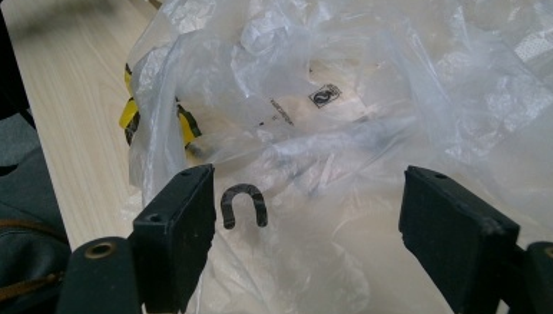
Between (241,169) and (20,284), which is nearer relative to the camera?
(241,169)

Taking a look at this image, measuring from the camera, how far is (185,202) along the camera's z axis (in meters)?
0.075

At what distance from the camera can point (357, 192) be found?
0.574 ft

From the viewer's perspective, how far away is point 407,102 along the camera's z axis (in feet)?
0.638

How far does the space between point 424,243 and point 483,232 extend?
2.4cm

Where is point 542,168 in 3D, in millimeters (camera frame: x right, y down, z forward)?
(134, 6, 156)

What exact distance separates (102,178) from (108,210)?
3.1cm

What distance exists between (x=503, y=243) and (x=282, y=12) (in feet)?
0.738

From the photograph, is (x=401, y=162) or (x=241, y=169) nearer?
(x=401, y=162)

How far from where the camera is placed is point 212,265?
0.173m

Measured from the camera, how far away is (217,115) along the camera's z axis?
9.23 inches

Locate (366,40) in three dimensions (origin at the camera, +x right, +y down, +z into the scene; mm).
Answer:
(62, -81, 217)

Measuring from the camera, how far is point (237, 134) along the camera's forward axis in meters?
0.218

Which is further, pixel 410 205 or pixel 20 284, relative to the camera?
pixel 20 284

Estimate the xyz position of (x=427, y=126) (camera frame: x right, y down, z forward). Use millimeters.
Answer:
(89, -18, 182)

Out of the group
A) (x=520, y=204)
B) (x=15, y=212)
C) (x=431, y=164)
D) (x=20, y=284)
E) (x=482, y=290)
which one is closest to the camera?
(x=482, y=290)

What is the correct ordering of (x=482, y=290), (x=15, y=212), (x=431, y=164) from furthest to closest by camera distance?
(x=15, y=212)
(x=431, y=164)
(x=482, y=290)

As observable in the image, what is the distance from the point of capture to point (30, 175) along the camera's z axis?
0.388 metres

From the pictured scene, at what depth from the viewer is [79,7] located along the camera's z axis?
417 mm

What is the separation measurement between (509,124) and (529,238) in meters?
0.064

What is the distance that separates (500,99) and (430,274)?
14.4 centimetres

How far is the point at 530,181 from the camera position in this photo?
0.154 m

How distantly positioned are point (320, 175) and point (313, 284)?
0.062 metres
